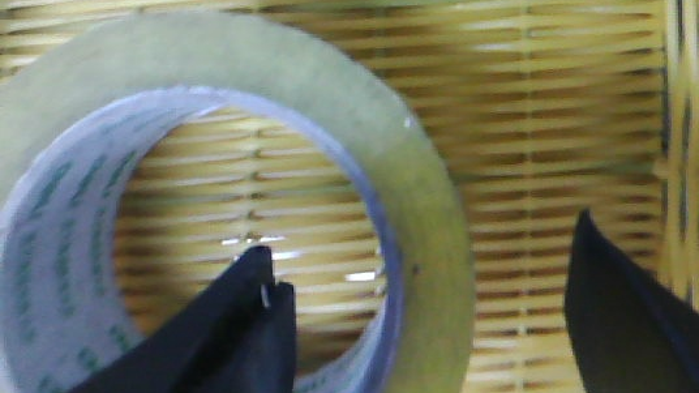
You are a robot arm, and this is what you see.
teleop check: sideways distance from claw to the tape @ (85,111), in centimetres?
6.6 centimetres to the left

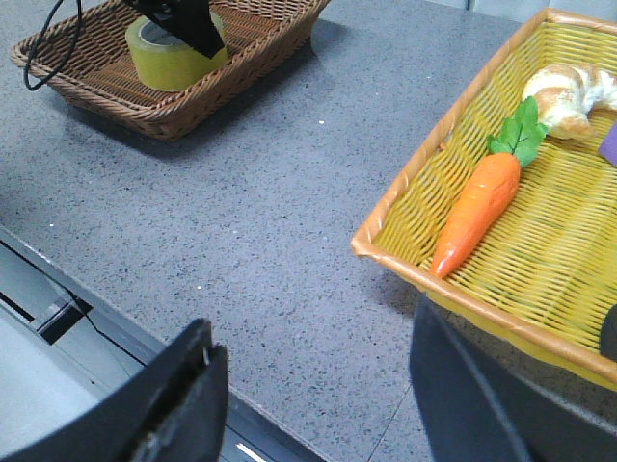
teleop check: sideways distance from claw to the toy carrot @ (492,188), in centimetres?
14.7 centimetres to the right

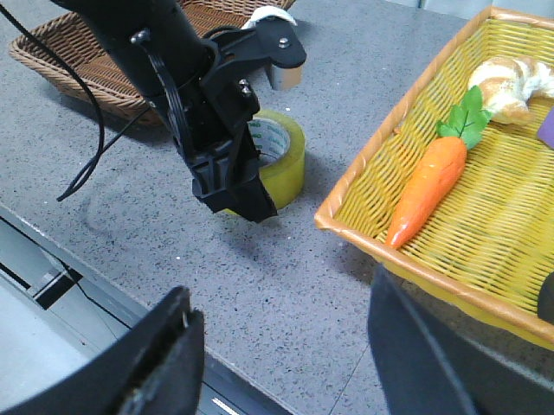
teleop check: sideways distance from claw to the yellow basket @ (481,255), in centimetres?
17.0 centimetres to the right

